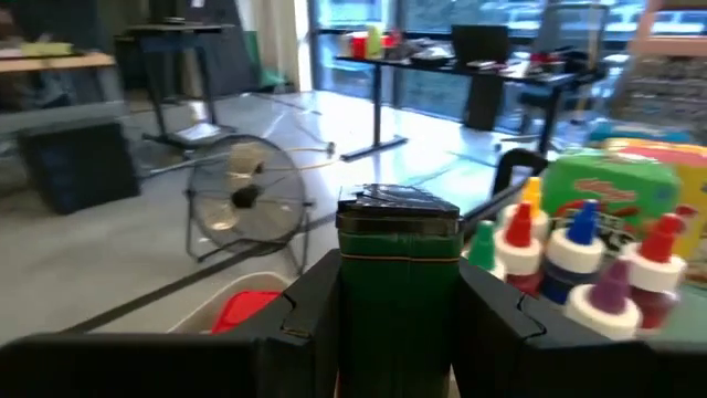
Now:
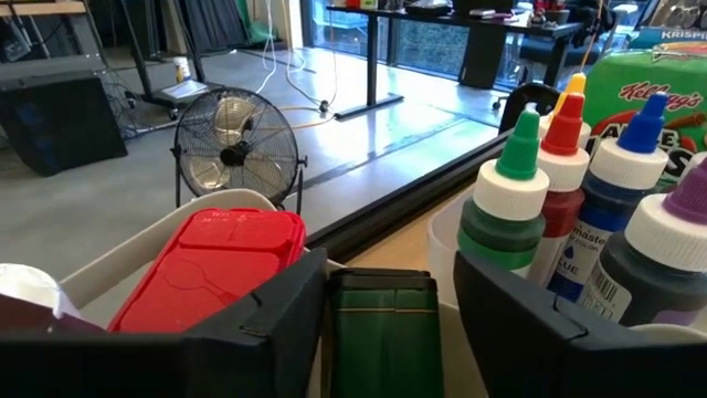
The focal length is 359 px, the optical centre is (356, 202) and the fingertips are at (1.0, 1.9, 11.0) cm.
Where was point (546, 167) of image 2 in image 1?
[507, 257]
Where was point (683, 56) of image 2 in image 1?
[624, 160]
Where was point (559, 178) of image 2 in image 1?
[519, 265]
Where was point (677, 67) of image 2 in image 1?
[618, 170]
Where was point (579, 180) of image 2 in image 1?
[535, 267]
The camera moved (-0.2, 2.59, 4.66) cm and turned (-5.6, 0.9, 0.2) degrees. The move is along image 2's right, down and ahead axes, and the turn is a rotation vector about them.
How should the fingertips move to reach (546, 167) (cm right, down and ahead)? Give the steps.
In image 1: (507, 257)
Lens distortion: small
Corrected for the turn = (507, 257) rotated by (5.6, -0.9, -0.2) degrees = (499, 221)
Disparity in y = 221 - 167 = 54 px
Pixels from centre = 221 - 202 = 19 px
Depth = (focal length · move down - pixels from centre · move ahead) / disparity = (359 · 2.59 - 19 · 4.66) / 54 = (929.81 - 88.54) / 54 = 841.27 / 54 = 15.6 cm
Right of the camera = (x - centre x) · depth / focal length = (546 - 356) · 15.6 / 359 = 8.3 cm
Down from the camera = (y - centre y) · depth / focal length = (167 - 202) · 15.6 / 359 = -1.5 cm
From the fingertips = (right, down, depth) - fingertips = (8.3, -1.5, 15.6) - (1.0, 1.9, 11.0) = (7.3, -3.4, 4.6) cm
Would closing now pinch that exact spot? no
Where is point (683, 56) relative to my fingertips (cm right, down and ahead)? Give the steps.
In image 1: (624, 160)
Lens distortion: small
Corrected for the turn = (624, 160) rotated by (5.6, -0.9, -0.2) degrees = (619, 124)
Disparity in y = 124 - 56 = 68 px
Pixels from centre = 124 - 202 = -78 px
Depth = (focal length · move down - pixels from centre · move ahead) / disparity = (359 · 2.59 - (-78) · 4.66) / 68 = (929.81 - (-363.48)) / 68 = 1293.29 / 68 = 19.0 cm
Right of the camera ≈ 17.5 cm
Down from the camera ≈ -7.8 cm
From the fingertips = (right, down, depth) - fingertips = (17.5, -7.8, 19.0) - (1.0, 1.9, 11.0) = (16.5, -9.7, 8.0) cm
Would closing now pinch that exact spot? no
